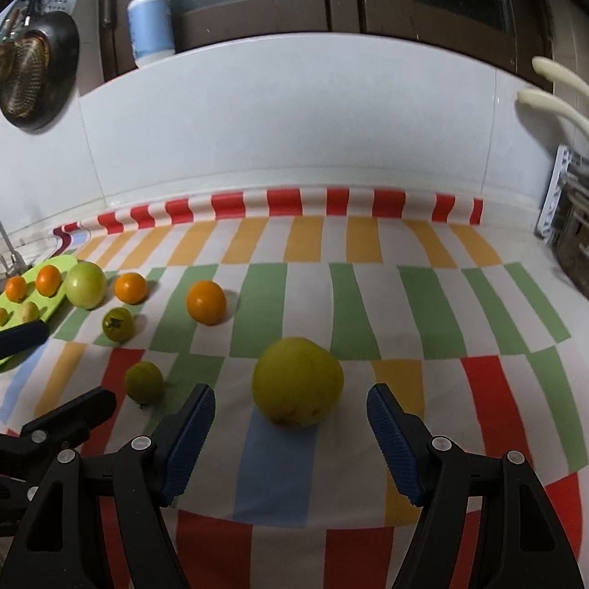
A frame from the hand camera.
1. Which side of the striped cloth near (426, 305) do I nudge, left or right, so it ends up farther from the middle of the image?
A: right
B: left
B: left
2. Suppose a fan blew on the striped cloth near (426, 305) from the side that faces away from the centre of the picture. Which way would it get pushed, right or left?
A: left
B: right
A: left
